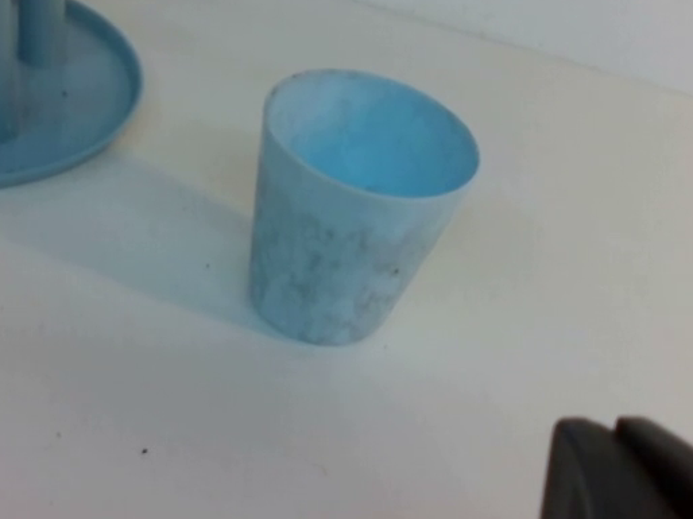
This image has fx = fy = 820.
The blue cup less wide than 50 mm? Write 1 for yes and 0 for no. 0
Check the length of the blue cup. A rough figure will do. about 107 mm
